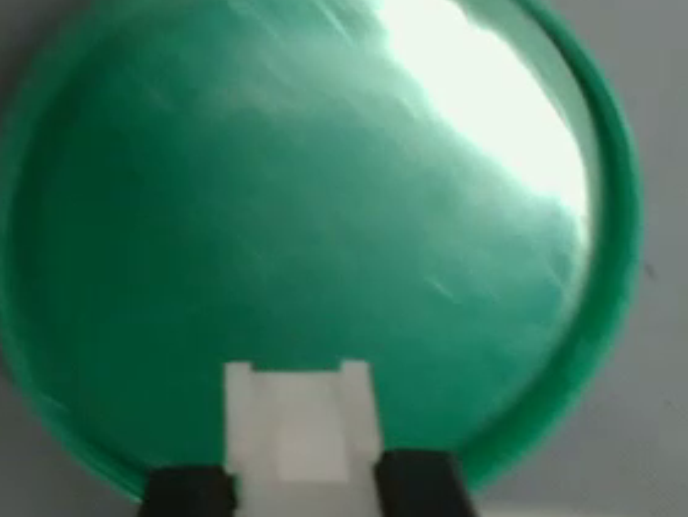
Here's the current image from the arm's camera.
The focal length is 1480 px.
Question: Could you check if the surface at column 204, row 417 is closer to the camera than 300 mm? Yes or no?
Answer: yes

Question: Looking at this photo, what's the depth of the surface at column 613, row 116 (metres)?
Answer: 0.195 m

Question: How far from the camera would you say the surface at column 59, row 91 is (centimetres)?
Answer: 18.9 cm

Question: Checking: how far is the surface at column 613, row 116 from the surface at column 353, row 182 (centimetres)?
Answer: 3.4 cm

